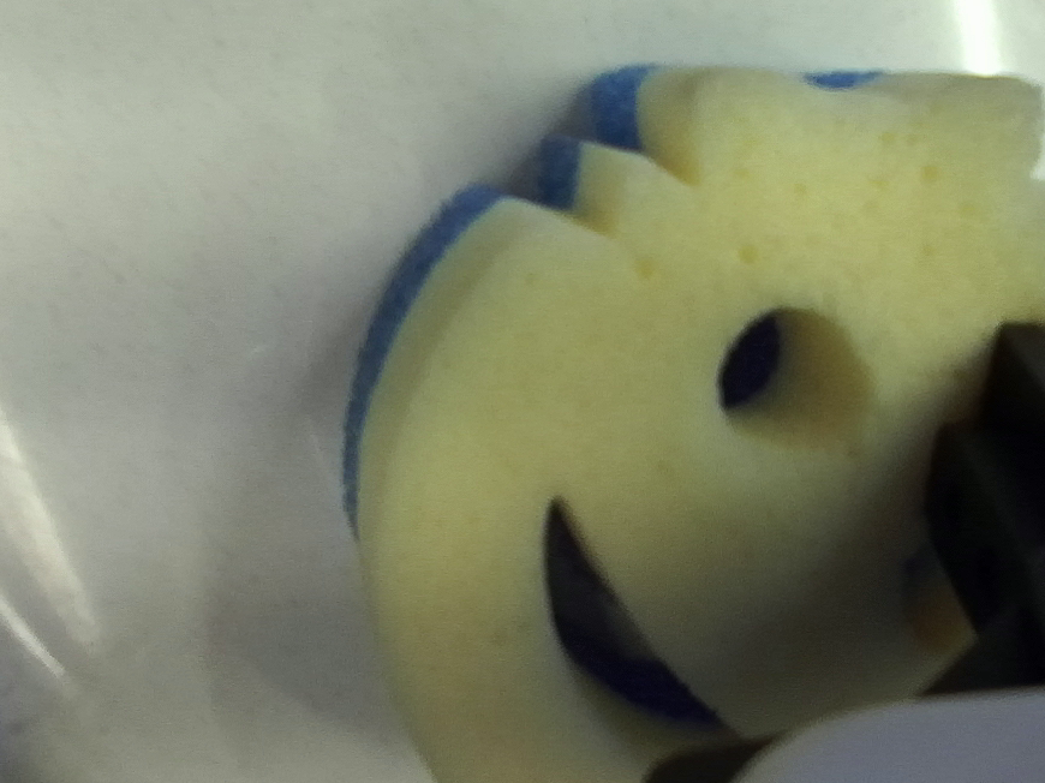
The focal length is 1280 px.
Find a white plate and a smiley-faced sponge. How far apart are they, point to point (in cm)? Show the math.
White plate: pixel (114, 239), depth ≈ 15.7 cm
Smiley-faced sponge: pixel (523, 405), depth ≈ 13.8 cm
Offset in the image plane ≈ 5.5 cm
Depth offset = 15.7 − 13.8 = 1.9 cm
Straight-line distance = √(offset in the image plane² + depth offset²) = √(5.5² + 1.9²) = 5.8 cm
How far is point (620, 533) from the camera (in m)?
0.14
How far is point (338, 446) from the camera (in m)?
0.17
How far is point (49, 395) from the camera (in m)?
0.16
